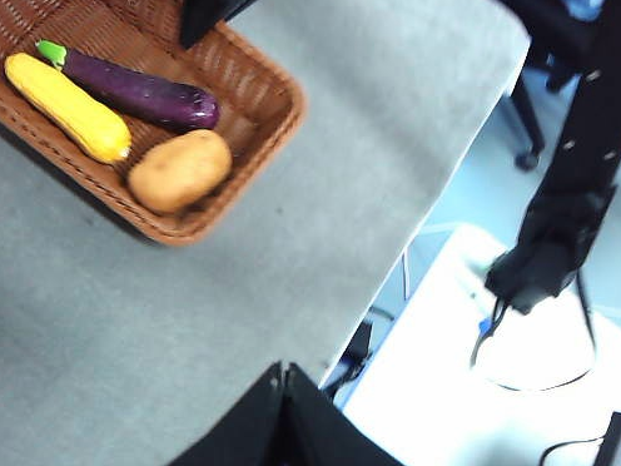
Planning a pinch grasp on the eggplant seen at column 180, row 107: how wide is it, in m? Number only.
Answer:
0.038
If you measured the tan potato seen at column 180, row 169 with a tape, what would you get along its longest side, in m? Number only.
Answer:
0.098
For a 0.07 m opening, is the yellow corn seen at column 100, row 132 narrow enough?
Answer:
Yes.
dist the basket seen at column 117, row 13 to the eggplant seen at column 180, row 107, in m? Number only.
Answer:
0.127
